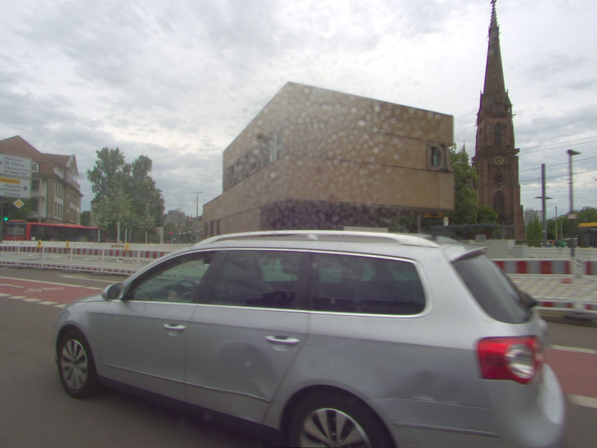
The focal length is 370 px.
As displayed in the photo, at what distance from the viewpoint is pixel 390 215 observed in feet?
70.8

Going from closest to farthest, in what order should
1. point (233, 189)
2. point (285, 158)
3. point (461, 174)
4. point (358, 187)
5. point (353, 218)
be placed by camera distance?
point (285, 158) < point (358, 187) < point (353, 218) < point (233, 189) < point (461, 174)

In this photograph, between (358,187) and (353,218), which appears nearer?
(358,187)

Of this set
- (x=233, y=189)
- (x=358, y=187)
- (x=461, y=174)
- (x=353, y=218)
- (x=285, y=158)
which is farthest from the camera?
(x=461, y=174)

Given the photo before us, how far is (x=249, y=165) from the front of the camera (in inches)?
803

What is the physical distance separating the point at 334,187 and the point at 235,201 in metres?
9.30

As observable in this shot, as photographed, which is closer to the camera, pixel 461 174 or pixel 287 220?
pixel 287 220

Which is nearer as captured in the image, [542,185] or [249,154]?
[249,154]

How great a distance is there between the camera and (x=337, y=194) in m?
15.8

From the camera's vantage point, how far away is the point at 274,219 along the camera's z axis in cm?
1855

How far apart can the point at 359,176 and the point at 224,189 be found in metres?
13.1

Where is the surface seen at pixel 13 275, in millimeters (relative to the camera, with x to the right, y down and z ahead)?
(-10584, 1830, 13675)

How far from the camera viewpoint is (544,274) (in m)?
6.98

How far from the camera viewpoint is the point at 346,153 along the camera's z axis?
1605 centimetres

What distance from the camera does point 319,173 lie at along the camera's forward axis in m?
15.5

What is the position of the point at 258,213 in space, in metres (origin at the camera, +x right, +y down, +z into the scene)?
(-2.02, -0.51, 18.52)

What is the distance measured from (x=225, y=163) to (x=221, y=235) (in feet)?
16.4

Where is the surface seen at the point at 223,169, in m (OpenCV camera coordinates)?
(-5.41, -3.80, 26.66)

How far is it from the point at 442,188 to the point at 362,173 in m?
4.71

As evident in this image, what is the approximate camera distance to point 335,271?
2.27 meters

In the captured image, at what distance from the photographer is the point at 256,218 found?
18918 mm

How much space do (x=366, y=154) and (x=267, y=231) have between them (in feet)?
19.5

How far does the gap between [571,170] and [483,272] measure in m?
15.1
